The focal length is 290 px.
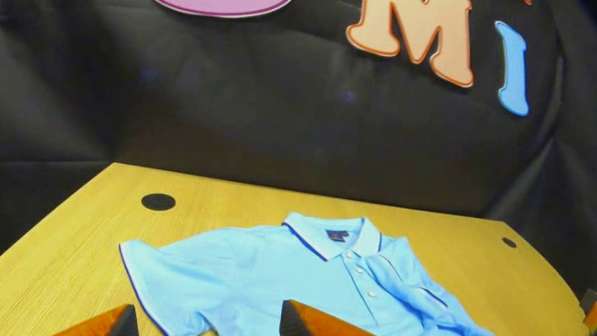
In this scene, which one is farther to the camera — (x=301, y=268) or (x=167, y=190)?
(x=167, y=190)

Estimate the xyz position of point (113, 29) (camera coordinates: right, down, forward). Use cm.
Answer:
(-28.6, -28.0, 36.2)

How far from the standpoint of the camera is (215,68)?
43.9 centimetres

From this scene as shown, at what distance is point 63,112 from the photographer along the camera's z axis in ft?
1.25

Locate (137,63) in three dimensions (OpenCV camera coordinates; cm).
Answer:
(-25.5, -20.9, 40.1)

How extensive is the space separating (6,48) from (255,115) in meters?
0.50

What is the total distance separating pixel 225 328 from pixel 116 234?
0.18m

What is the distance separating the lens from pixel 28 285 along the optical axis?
15.2 cm

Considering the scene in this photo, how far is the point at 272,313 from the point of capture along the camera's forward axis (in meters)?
0.24

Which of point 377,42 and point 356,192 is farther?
point 356,192

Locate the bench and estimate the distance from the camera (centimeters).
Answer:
[69,262], 20.5 centimeters

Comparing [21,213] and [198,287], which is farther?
[21,213]

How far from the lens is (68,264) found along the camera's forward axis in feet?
0.67

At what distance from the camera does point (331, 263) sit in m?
0.36

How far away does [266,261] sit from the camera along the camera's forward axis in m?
0.33

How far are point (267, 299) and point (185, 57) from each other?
422 millimetres

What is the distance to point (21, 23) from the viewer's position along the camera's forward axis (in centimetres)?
27.1

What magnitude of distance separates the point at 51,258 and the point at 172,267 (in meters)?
0.13
